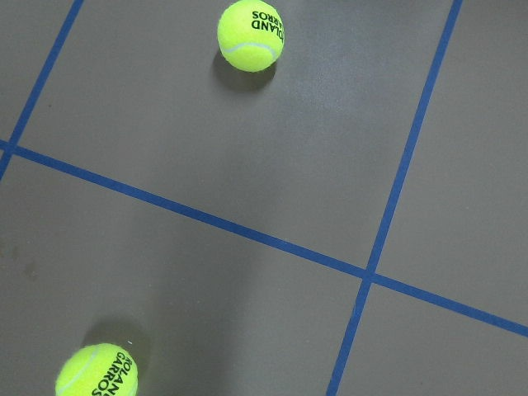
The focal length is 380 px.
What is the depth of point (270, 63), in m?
0.387
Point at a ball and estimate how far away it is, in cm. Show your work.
Position in the image: (250, 33)
Edge pixels: (217, 35), (284, 35)
Size in pixels = 284 - 217 = 67 px
True size ≈ 6.5 cm
Depth = focal length * true size / size in pixels = 380 * 6.5 / 67 = 36.9 cm
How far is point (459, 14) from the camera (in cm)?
43.0
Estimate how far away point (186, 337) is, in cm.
38.4
